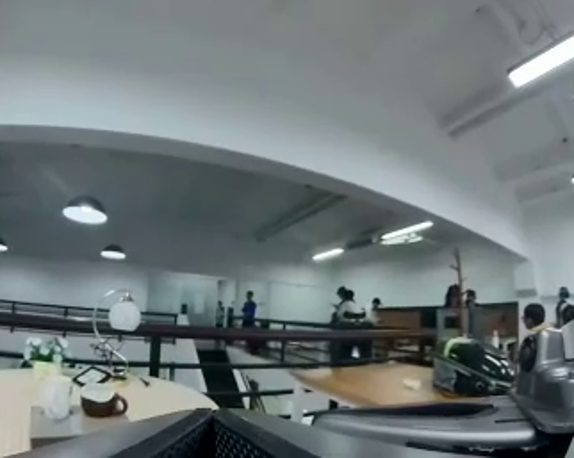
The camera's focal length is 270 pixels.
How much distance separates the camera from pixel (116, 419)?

The camera is 43.8 centimeters from pixel (116, 419).

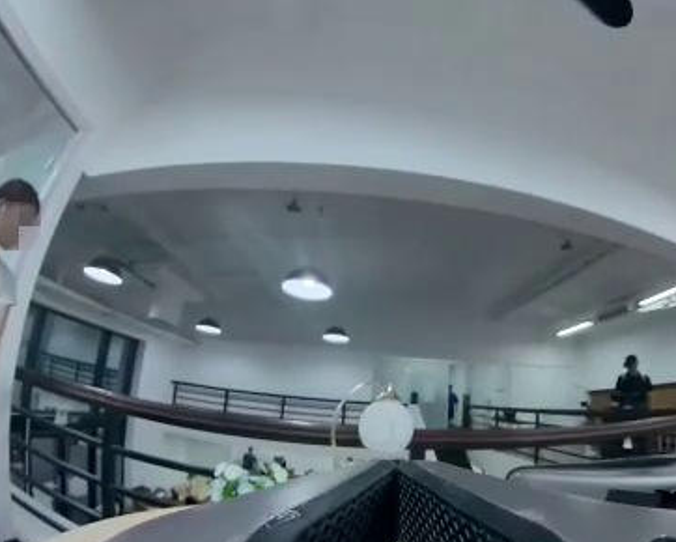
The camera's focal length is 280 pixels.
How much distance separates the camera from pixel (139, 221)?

The camera is 367.8 centimeters from pixel (139, 221).

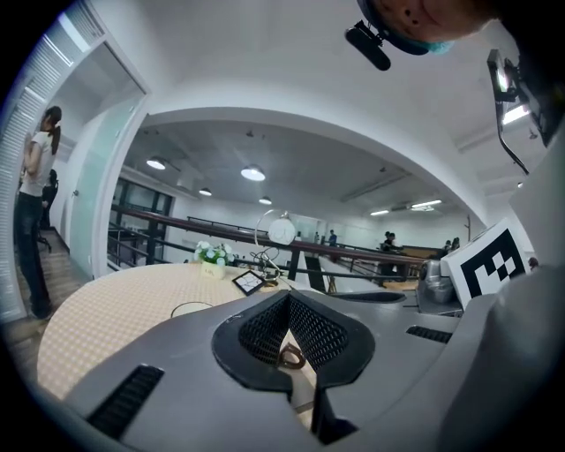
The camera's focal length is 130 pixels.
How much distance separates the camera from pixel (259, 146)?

The camera is 296.9 centimeters from pixel (259, 146).

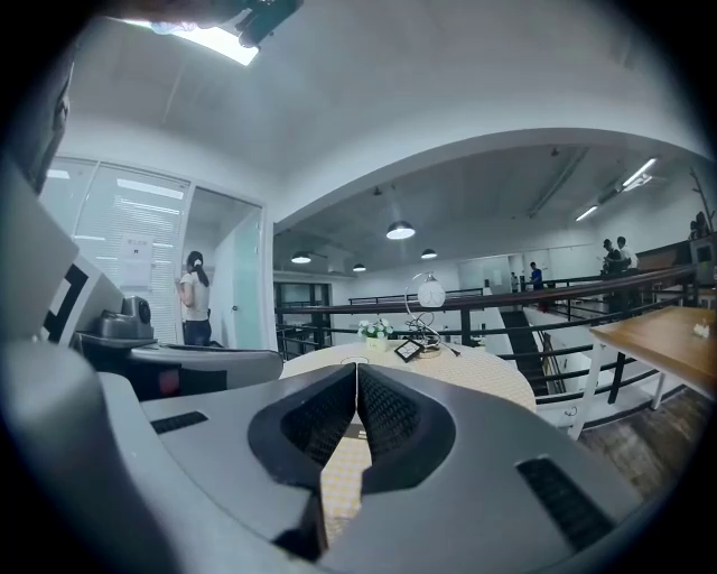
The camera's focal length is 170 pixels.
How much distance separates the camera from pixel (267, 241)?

The camera is 190.8 centimeters from pixel (267, 241).

